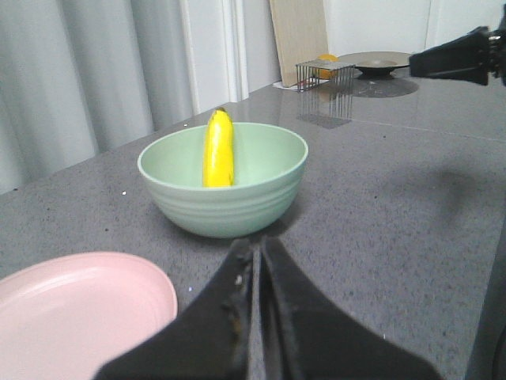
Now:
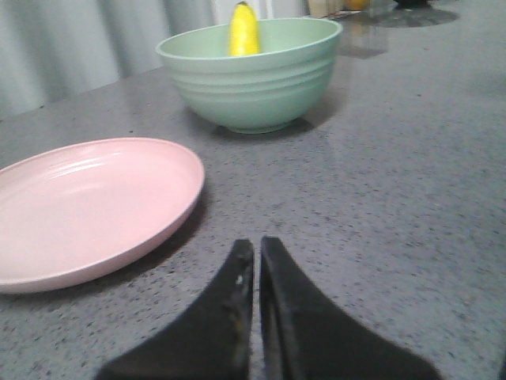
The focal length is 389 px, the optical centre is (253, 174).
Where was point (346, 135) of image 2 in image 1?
[313, 245]
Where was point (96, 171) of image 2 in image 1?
[72, 287]
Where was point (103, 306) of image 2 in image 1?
out of view
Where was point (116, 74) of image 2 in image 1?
[92, 150]
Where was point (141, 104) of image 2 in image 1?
[116, 190]
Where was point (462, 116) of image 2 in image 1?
[416, 226]
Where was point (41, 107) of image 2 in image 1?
[15, 190]
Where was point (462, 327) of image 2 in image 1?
out of view
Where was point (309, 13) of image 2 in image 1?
[280, 80]
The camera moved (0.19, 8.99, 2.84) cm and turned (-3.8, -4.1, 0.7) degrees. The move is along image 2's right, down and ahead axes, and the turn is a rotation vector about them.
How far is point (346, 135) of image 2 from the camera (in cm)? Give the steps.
Same point in image 1: (313, 245)
Lens distortion: small
Corrected for the turn = (313, 245) rotated by (3.8, 4.1, -0.7) degrees = (342, 218)
Parallax in y = 218 - 135 = 83 px
Pixels from centre = 218 - 174 = 44 px
Depth = (focal length * move down - pixels from centre * move ahead) / parallax = (389 * 8.99 - 44 * 2.84) / 83 = (3497.11 - 124.96) / 83 = 3372.15 / 83 = 40.6 cm
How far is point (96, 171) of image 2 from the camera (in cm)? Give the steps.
Same point in image 1: (72, 287)
Lens distortion: small
Corrected for the turn = (72, 287) rotated by (3.8, 4.1, -0.7) degrees = (109, 259)
Parallax in y = 259 - 171 = 88 px
Pixels from centre = 259 - 174 = 85 px
Depth = (focal length * move down - pixels from centre * move ahead) / parallax = (389 * 8.99 - 85 * 2.84) / 88 = (3497.11 - 241.4) / 88 = 3255.71 / 88 = 37.0 cm
